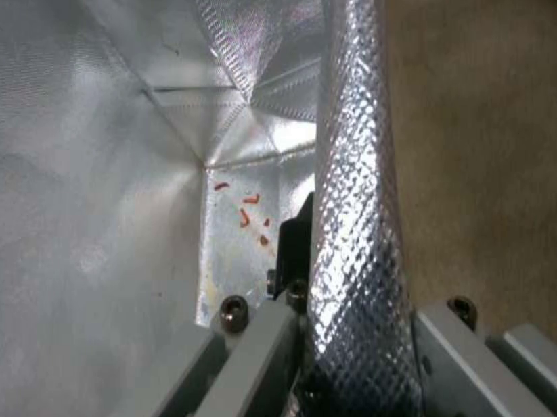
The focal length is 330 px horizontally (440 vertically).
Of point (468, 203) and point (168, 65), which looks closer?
point (168, 65)

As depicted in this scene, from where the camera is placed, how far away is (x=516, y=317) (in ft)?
1.97

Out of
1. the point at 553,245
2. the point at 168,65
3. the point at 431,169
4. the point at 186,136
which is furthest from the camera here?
the point at 431,169

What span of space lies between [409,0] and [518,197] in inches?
26.29

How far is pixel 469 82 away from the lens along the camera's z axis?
0.88m

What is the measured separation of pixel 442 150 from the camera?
2.651ft

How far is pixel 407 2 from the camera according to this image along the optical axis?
110.1cm

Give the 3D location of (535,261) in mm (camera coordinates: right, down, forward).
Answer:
(526, 83, 637)

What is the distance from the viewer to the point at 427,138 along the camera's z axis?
834 millimetres

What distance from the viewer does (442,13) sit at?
103.7 cm

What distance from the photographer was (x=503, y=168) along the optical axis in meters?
0.74

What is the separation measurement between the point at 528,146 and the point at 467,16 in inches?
16.85

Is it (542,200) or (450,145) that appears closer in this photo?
(542,200)

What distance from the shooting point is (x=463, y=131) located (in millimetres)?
817

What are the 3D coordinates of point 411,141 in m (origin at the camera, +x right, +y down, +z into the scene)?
(0.349, -0.132, 0.841)

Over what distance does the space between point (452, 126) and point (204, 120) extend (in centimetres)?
75.2

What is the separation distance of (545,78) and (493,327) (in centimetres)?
57.5

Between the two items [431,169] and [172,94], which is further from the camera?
[431,169]

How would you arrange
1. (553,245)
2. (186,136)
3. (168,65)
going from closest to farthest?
(168,65) → (186,136) → (553,245)

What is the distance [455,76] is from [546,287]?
19.71 inches

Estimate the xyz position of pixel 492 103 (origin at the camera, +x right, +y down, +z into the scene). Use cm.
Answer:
(57.0, -21.1, 83.2)

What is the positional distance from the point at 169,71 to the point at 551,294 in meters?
0.73

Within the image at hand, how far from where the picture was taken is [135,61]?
10.40 inches
